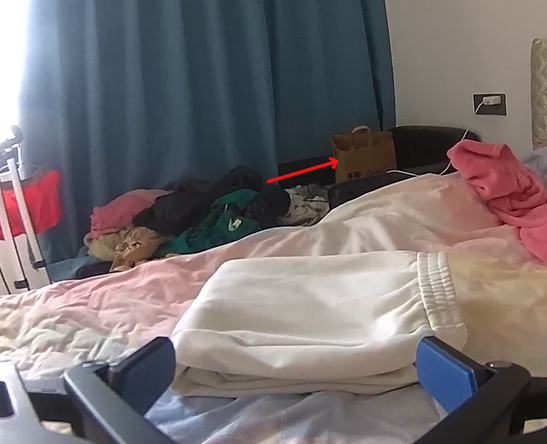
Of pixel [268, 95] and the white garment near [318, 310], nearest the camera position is the white garment near [318, 310].
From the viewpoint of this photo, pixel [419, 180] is 0.92 m away.
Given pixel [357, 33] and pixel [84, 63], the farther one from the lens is pixel [357, 33].
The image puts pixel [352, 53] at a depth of 1.95 m.
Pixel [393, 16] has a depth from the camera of 1.90 m.
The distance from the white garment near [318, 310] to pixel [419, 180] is 0.53 m.
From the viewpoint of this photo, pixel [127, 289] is 0.72 m away.
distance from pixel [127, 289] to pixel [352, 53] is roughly 1.69 m
